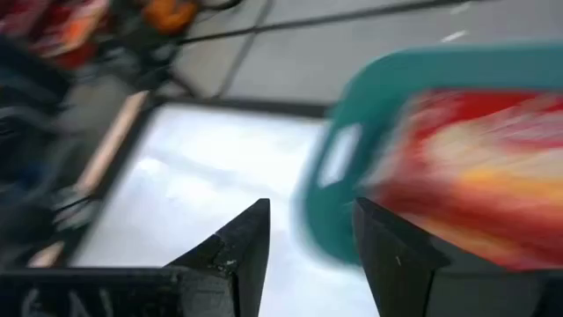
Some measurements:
**Can you tell how far point (357, 301) is from the camera?**
roughly 0.29 m

**Relative to the camera, is point (230, 25) nearer than point (201, 18)? Return a boolean.**
true

**Camera-to-point (182, 52) range?**
roughly 2.81 m

**What's the depth of point (108, 40) in this frame?**
roughly 2.51 m

**How far does point (282, 263) lie from the point of view of this shot?**
roughly 0.35 m

**So how far away from us is point (119, 14) in this picture?**
roughly 2.58 m

